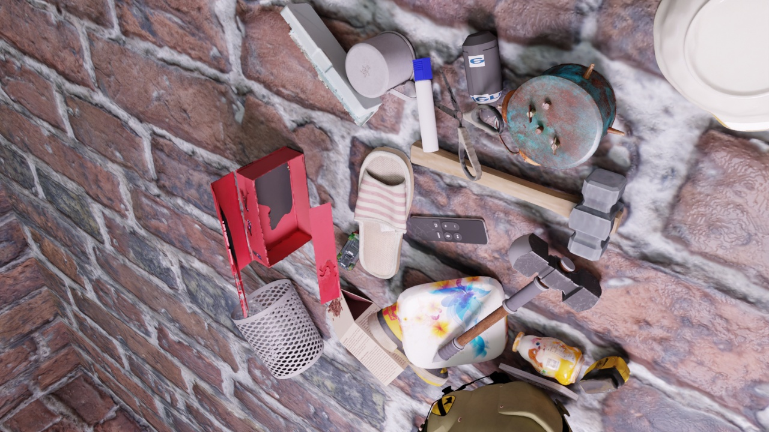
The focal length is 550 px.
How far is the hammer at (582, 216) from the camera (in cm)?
79.5
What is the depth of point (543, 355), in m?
0.867
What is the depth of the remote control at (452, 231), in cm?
92.8
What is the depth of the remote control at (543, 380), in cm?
93.8
